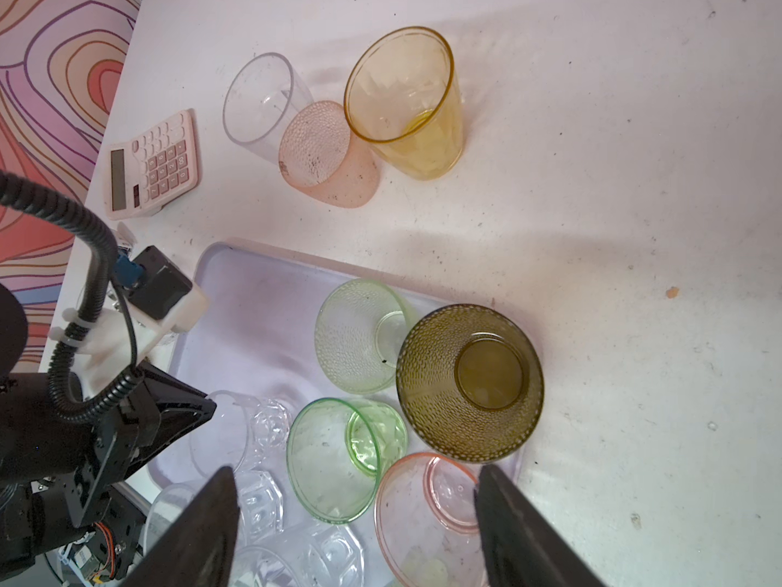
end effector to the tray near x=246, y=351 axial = 260 millimeters
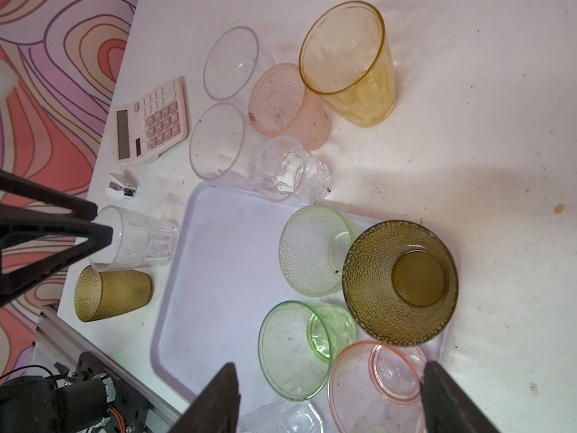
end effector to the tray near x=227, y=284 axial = 244 millimeters
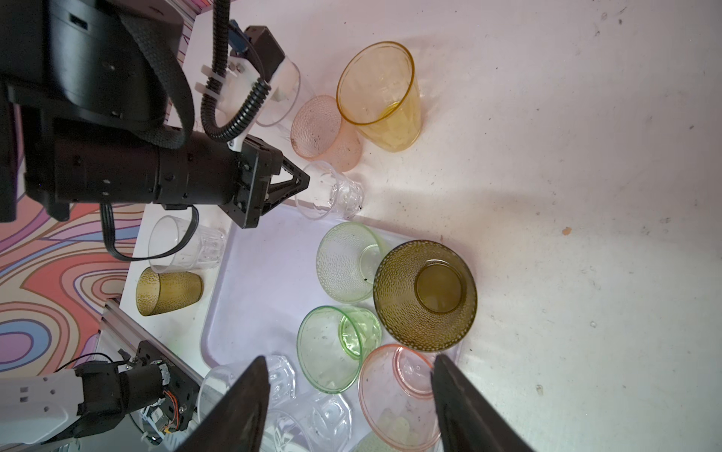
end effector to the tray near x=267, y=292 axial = 242 millimeters
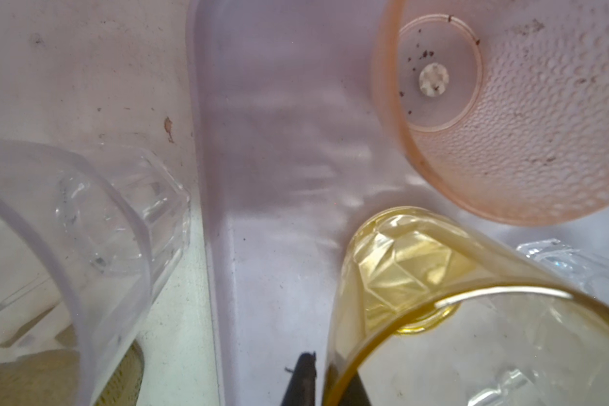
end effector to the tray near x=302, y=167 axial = 79 millimeters
